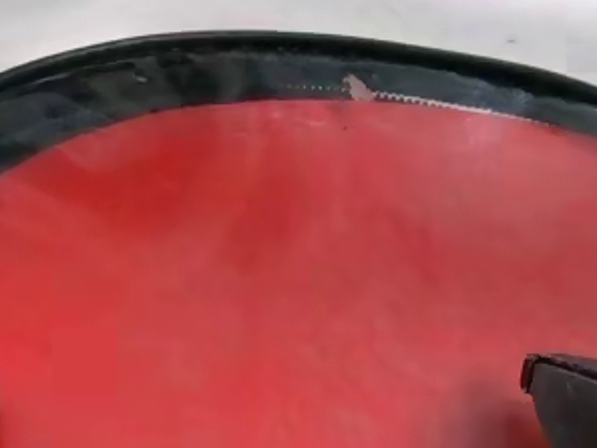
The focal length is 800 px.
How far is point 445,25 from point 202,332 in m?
0.135

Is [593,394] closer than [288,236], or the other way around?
[593,394]

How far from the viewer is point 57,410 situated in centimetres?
10.2

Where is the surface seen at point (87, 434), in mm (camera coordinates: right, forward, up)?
(-28, 101, -28)

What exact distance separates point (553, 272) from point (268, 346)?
0.160 ft

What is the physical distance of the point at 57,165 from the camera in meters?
0.134

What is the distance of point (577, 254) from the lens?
136mm

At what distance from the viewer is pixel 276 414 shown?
108 mm

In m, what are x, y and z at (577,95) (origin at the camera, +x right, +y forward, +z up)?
(0.053, 0.164, 0.024)

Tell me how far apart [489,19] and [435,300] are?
0.405ft

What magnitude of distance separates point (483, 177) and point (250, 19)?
0.092 m

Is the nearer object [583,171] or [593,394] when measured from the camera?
[593,394]

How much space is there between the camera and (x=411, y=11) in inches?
8.87

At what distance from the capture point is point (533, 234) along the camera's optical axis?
0.453ft

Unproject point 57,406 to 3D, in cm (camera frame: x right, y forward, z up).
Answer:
(-3.3, 10.3, -2.5)

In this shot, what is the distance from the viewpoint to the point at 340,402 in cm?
11.1

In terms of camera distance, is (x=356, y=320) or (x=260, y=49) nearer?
(x=356, y=320)

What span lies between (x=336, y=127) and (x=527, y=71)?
0.141 feet

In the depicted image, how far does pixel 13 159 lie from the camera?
0.132 meters

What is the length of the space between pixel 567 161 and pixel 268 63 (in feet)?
0.191

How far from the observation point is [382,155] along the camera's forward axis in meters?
0.147
